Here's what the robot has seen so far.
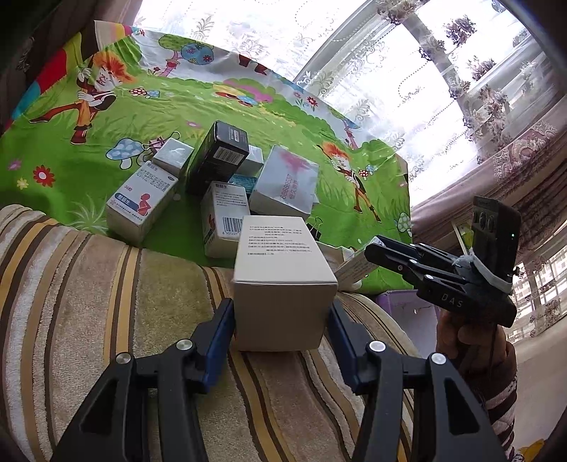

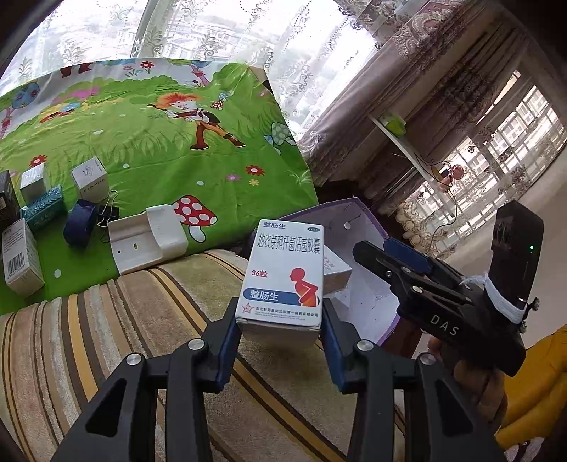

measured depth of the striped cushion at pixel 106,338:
3.8 in
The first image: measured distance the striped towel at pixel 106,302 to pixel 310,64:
32.7 in
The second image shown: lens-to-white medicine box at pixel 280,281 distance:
4.2 in
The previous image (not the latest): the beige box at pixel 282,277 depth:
4.0 in
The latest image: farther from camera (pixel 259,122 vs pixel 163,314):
Pixel 259,122
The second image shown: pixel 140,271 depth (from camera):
6.8 in
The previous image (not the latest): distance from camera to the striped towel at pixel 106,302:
3.5 in
